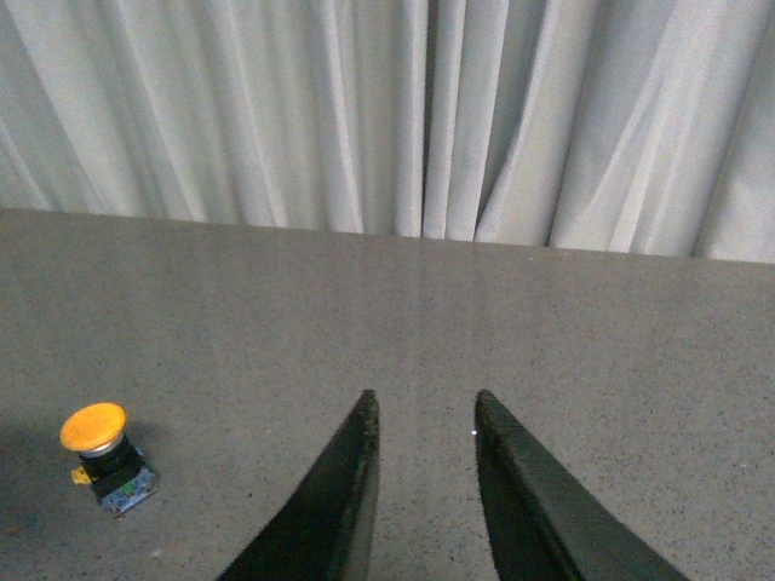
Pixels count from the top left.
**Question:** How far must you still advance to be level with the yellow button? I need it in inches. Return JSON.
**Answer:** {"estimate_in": 6.0}

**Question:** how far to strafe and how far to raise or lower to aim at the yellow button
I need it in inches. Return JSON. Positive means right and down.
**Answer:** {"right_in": -7.9, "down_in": 6.3}

